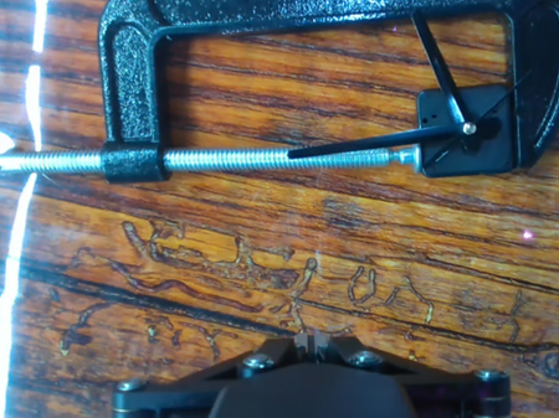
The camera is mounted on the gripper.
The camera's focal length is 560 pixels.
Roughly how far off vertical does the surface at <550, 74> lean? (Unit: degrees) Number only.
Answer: 85
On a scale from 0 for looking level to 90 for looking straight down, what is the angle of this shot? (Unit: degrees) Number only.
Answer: 79
